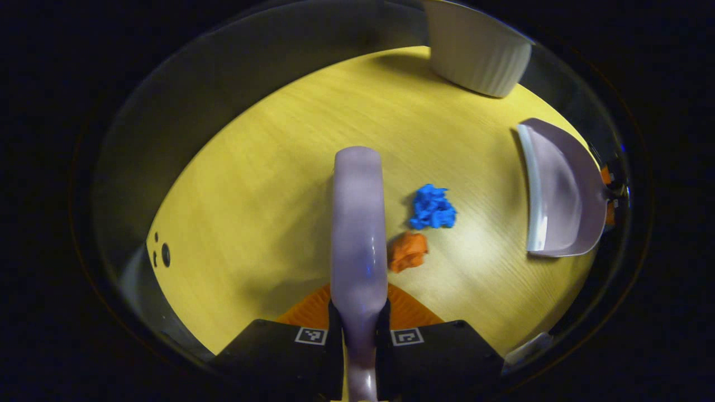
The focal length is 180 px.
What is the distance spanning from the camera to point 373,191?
12.3cm

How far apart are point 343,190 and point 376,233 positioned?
0.131ft

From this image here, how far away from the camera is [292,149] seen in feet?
0.65

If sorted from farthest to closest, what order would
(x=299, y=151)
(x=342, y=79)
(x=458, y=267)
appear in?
(x=342, y=79) > (x=299, y=151) > (x=458, y=267)

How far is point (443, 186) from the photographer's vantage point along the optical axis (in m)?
0.16

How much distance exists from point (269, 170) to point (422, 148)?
17.9cm

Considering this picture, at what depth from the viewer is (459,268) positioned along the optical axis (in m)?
0.14

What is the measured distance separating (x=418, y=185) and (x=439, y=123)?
4.29 inches

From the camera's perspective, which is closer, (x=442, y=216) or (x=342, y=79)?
(x=442, y=216)

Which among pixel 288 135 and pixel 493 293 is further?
pixel 288 135

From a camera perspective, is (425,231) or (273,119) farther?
(273,119)

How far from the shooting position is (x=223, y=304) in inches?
5.76

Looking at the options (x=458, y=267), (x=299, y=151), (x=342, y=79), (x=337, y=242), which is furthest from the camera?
(x=342, y=79)

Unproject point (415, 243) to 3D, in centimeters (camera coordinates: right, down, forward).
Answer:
(4.8, 3.7, 13.9)

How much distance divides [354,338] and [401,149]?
19.8cm

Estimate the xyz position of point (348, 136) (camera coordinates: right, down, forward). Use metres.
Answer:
(-0.010, -0.089, 0.194)

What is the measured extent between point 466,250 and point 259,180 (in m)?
0.24

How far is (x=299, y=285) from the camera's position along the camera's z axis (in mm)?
150

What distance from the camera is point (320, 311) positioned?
9.1 cm

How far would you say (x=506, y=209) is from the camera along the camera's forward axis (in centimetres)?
14.9

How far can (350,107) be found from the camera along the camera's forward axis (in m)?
0.21

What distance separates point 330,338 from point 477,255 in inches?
6.08

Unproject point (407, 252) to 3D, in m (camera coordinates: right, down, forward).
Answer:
(0.041, 0.045, 0.138)
